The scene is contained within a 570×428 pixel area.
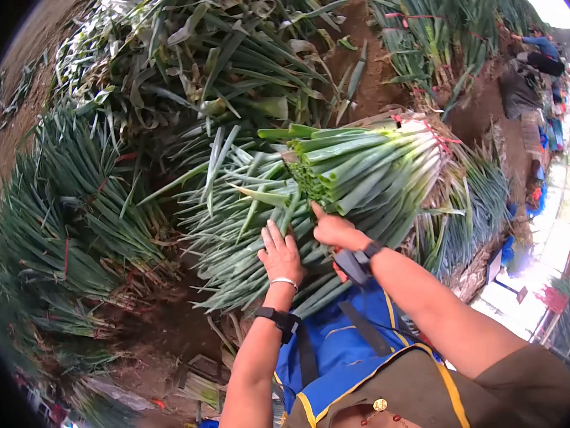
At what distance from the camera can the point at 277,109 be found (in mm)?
786

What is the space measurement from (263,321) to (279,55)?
35.19 inches

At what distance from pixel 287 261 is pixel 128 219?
597 mm

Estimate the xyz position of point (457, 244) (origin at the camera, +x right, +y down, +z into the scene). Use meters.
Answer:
(1.230, 0.228, 1.208)

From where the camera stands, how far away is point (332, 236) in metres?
0.442

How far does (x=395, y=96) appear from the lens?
948mm

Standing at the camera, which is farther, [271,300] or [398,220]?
[398,220]

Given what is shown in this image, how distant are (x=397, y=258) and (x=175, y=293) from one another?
0.896 meters

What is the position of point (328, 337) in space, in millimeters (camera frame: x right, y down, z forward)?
(96, 287, 442)

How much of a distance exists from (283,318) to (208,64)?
815 millimetres

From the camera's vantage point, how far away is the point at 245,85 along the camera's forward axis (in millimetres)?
694

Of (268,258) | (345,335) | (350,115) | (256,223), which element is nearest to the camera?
(345,335)

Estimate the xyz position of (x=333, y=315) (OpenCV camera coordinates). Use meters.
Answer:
(0.136, 0.297, 0.580)

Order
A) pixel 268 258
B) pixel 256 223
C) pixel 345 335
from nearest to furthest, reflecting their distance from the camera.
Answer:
1. pixel 345 335
2. pixel 268 258
3. pixel 256 223

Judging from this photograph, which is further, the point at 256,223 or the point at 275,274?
the point at 256,223

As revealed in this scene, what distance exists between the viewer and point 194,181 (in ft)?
2.863

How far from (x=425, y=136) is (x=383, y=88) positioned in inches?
19.36

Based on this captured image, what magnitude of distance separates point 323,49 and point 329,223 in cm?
86.7

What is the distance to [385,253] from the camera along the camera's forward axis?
1.131 ft

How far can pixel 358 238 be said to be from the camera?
403mm

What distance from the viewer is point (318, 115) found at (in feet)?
2.928

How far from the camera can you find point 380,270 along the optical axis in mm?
334

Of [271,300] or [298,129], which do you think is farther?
[298,129]
